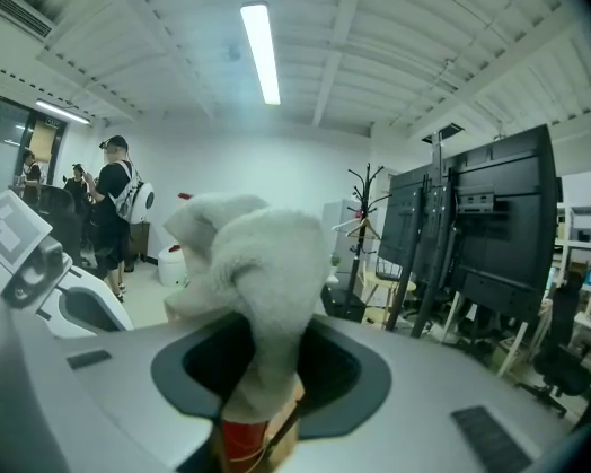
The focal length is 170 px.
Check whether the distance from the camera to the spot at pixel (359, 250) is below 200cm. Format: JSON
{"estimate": true}
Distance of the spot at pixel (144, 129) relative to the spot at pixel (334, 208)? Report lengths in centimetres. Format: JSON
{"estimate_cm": 376.2}
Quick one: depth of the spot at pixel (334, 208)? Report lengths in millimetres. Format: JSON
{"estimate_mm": 2074}
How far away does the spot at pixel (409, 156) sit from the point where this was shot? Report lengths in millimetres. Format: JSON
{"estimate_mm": 2364}
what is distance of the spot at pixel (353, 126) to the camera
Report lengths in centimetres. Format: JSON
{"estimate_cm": 246.0}
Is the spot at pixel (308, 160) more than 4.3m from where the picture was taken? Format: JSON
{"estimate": false}
